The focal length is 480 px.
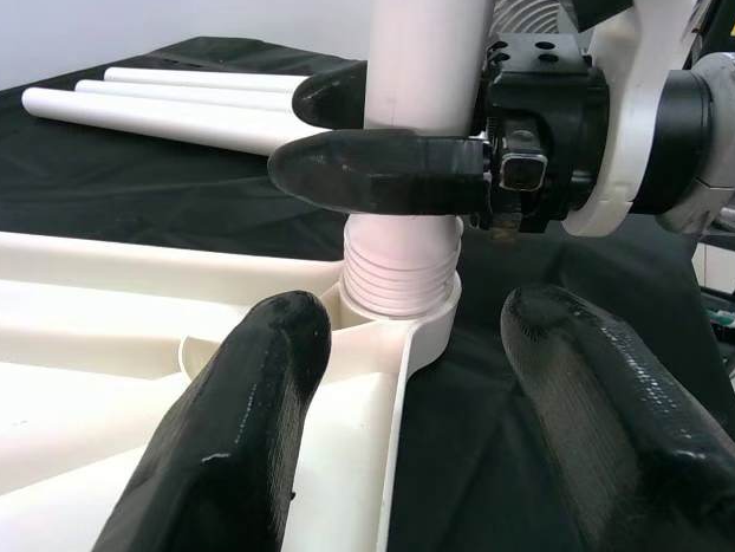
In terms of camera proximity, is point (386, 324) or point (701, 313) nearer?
point (386, 324)

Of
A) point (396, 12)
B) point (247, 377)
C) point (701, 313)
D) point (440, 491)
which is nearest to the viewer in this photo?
point (247, 377)

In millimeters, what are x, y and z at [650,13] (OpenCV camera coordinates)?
(68, -63, 114)

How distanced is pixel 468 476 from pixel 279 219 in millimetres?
192

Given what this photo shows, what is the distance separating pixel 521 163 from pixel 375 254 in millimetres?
72

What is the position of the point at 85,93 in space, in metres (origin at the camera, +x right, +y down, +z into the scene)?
(-0.251, -0.162, 0.429)

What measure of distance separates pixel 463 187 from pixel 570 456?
0.085 meters

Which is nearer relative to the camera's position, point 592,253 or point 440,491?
point 440,491

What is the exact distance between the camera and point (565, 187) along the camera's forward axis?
0.478 ft

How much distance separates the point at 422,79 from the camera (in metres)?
0.140

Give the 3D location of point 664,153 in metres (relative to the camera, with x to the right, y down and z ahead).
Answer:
(0.089, -0.037, 0.142)

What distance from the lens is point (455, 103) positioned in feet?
0.475

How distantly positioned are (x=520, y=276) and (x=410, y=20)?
18.8 cm

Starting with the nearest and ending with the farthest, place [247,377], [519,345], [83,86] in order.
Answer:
[247,377]
[519,345]
[83,86]

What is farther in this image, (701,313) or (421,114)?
(701,313)

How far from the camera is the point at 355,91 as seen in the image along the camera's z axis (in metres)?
0.194

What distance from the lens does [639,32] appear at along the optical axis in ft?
0.388

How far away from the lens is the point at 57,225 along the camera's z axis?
310mm

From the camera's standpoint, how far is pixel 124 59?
20.69 inches

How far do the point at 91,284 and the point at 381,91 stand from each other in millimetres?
174

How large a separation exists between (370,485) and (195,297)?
122 mm

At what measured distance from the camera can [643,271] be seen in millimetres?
297

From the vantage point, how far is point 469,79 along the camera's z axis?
0.142 meters
